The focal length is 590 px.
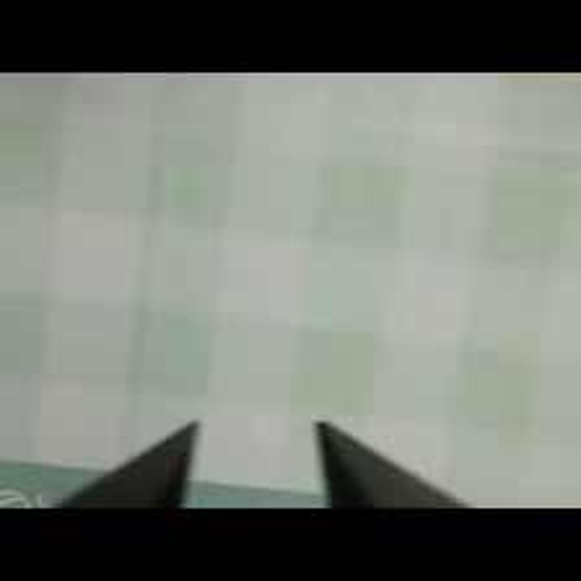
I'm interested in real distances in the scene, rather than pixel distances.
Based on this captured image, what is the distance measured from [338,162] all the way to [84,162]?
12.4cm

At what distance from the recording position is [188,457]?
0.180 meters

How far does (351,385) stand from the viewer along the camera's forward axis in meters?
0.304

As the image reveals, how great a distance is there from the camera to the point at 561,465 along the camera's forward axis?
0.310 m

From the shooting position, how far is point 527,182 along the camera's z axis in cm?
29.7

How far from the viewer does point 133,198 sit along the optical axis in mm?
291

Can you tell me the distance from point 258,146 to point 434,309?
12.1 cm

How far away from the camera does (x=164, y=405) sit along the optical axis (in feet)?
0.994

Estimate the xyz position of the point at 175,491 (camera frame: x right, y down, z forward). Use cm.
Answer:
(-2.1, 4.7, 16.5)

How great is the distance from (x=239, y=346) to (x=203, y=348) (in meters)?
0.018

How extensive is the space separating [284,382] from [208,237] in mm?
83

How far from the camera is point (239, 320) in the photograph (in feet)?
0.984

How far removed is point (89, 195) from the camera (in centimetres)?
29.0

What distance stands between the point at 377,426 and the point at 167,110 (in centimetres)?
19.0

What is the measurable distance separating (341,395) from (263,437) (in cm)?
4.5

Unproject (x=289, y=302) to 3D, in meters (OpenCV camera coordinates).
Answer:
(0.019, -0.010, 0.299)

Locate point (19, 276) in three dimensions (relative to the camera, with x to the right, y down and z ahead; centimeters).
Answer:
(-11.5, -2.3, 29.4)

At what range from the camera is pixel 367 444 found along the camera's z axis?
1.006 feet
